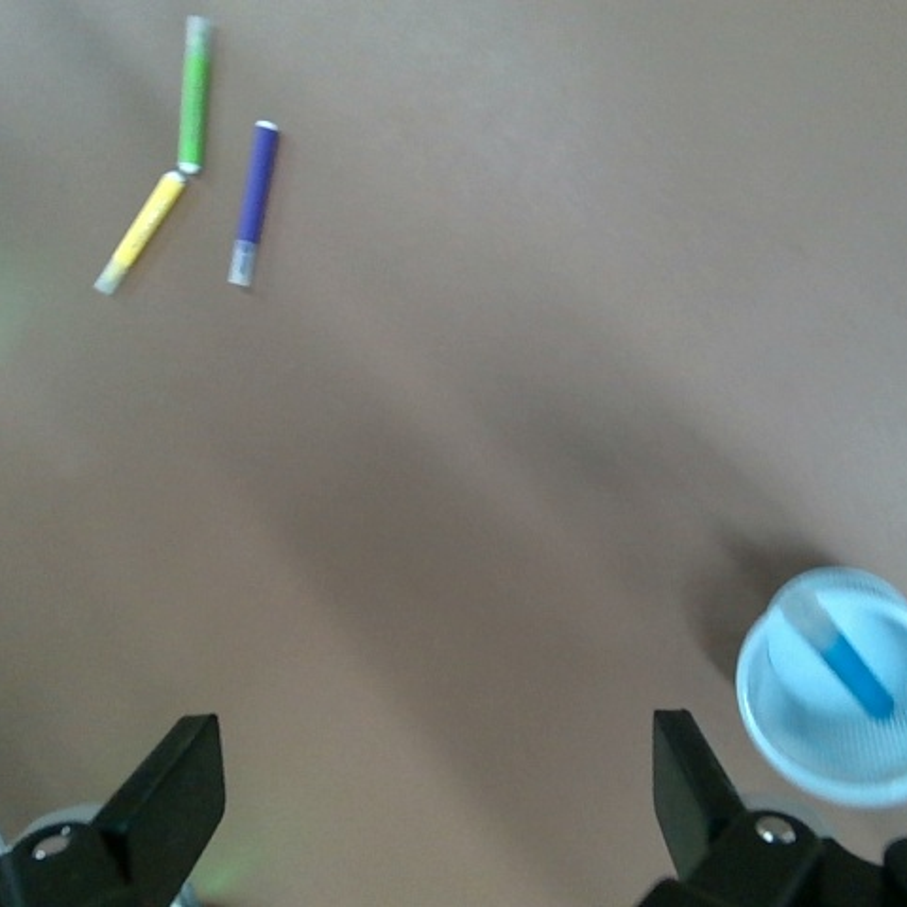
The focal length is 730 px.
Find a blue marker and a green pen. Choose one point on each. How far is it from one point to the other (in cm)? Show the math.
Blue marker: pixel (261, 165), depth ~ 58.4 cm
Green pen: pixel (199, 46), depth ~ 62.1 cm
Difference across the image ~ 13.5 cm
Depth difference = 62.1 - 58.4 = 3.7 cm
Straight-line distance = sqrt(difference across the image**2 + depth difference**2) = sqrt(13.5**2 + 3.7**2) = 14.0 cm
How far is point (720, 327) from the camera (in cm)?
43.4
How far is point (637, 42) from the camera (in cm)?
46.3
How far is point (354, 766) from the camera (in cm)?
53.6
